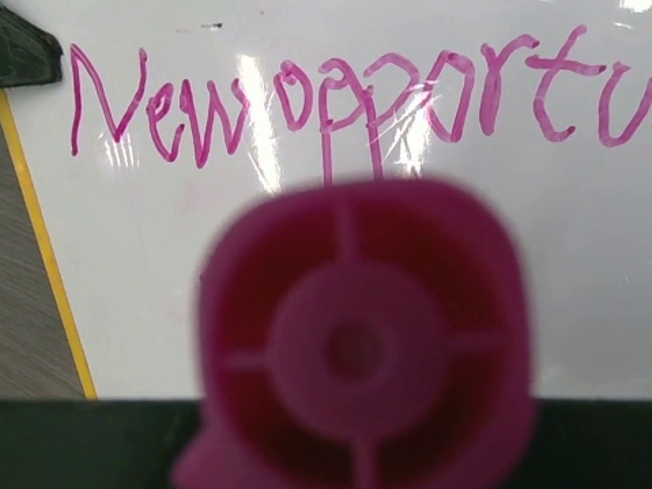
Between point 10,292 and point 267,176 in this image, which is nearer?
point 267,176

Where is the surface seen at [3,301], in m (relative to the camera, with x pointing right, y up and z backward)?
(-0.196, -0.035, -0.339)

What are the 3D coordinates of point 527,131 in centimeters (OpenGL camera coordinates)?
(5.3, 3.0, -13.7)

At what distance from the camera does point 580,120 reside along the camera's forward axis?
13.1 centimetres

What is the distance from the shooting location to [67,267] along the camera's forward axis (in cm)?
22.1

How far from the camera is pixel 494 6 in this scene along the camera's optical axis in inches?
5.14

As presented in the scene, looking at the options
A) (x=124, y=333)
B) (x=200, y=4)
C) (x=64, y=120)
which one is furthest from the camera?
(x=124, y=333)

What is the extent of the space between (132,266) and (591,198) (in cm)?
16.2

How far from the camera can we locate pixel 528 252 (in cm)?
14.8

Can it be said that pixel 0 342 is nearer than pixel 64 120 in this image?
No

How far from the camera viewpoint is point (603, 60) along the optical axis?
0.12 m

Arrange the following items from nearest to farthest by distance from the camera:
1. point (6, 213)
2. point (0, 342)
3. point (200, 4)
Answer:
point (200, 4), point (0, 342), point (6, 213)

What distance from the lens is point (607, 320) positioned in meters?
0.14

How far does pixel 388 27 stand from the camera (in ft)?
0.47

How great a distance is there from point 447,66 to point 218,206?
0.288ft

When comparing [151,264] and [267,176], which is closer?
[267,176]

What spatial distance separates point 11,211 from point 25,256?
3.6cm

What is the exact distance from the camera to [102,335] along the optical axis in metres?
0.23

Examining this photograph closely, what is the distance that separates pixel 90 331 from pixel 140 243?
5.5 cm

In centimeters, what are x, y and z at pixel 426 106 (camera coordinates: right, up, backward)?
(2.8, 3.8, -14.6)

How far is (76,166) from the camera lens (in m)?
0.20

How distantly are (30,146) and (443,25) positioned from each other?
15.7 cm

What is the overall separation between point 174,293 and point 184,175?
0.05m
